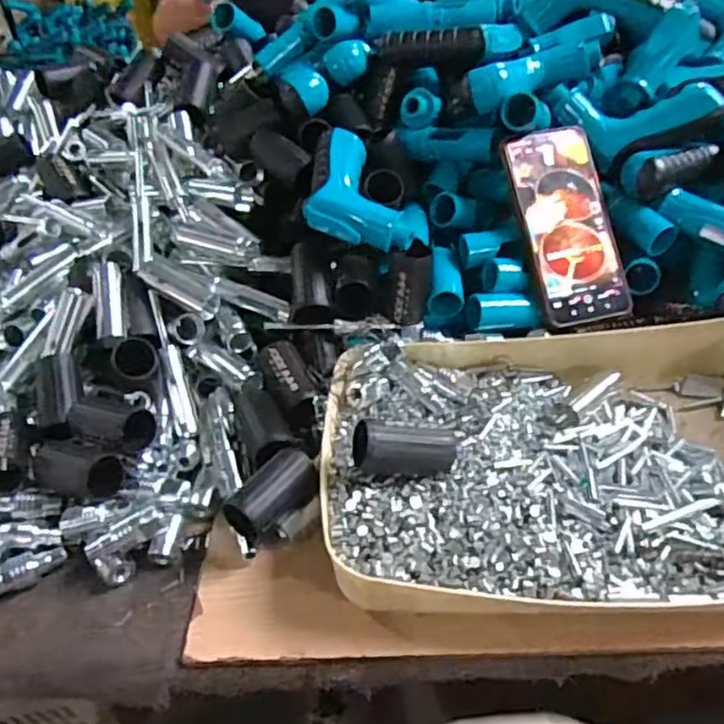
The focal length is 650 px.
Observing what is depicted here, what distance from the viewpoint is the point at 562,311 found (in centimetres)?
52.2

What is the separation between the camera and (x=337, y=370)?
507mm

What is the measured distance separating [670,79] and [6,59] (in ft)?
7.566

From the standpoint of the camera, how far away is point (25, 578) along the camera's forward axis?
17.37 inches

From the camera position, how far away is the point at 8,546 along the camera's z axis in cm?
45.5

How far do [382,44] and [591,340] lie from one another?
1.103 feet

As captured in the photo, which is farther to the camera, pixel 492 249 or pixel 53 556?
pixel 492 249

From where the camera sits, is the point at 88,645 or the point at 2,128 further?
the point at 2,128

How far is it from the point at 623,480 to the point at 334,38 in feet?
1.558

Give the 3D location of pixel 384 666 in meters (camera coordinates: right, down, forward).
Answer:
(0.013, 0.181, 0.385)

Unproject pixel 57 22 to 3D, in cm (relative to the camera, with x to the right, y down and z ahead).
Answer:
(-103.7, -115.8, 220.8)

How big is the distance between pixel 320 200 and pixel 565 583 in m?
0.326

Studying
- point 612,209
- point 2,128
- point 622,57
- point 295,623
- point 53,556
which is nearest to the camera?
point 295,623

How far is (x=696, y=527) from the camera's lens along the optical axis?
1.280ft

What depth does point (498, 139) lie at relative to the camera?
0.549 m

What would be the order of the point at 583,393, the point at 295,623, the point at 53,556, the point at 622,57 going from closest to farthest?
the point at 295,623, the point at 53,556, the point at 583,393, the point at 622,57

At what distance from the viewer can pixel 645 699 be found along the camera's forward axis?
51.7 centimetres

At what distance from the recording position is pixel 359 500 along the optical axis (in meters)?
0.412

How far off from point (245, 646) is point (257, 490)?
0.310 feet

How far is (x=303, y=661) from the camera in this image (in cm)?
38.9

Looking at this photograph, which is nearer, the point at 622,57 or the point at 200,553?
the point at 200,553

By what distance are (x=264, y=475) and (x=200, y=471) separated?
0.079m

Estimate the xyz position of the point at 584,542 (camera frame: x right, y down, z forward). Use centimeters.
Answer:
(13.3, 10.8, 38.7)
